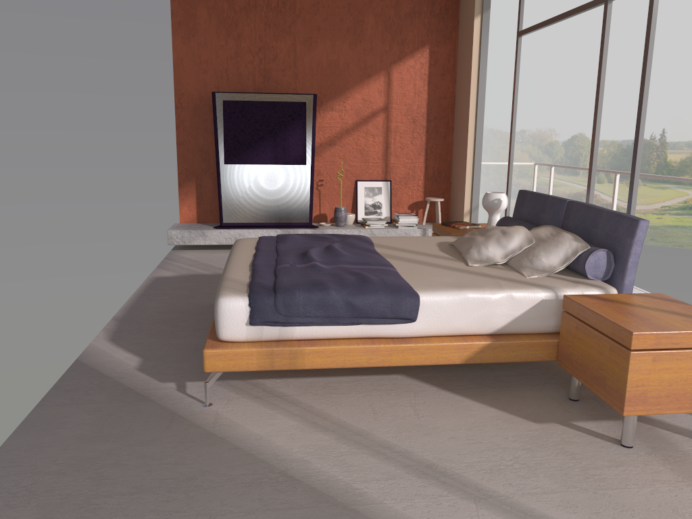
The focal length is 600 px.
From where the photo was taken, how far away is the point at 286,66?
7.31 m

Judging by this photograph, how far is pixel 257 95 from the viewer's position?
22.8 feet

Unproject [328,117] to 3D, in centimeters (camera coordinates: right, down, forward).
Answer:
(-22, -178, 749)

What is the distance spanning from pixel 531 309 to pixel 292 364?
133cm

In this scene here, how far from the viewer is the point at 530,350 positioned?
3246 mm

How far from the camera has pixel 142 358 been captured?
3.72 m

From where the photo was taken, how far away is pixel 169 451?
8.65ft

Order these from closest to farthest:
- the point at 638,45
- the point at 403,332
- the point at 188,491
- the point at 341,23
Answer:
1. the point at 188,491
2. the point at 403,332
3. the point at 341,23
4. the point at 638,45

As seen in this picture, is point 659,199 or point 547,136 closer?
point 659,199

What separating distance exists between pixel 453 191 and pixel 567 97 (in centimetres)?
1691

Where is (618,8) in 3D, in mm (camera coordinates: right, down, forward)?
(9535, -8779, 20957)

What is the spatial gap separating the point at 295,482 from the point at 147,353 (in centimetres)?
178

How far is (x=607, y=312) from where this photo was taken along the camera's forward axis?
2.85 m

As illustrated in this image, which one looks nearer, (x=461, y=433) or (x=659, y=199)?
(x=461, y=433)

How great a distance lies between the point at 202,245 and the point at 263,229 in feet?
3.04

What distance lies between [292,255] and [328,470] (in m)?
1.69

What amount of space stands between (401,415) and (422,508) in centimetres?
77

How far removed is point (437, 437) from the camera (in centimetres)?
279

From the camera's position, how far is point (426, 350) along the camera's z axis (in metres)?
3.17

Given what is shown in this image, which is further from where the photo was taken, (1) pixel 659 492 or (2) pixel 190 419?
(2) pixel 190 419

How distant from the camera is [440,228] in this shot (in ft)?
17.9

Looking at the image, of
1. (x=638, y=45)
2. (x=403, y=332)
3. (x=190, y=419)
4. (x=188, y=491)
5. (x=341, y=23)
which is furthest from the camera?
(x=638, y=45)

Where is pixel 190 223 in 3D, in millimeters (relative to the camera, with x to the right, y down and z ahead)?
(-1950, -455, 7535)
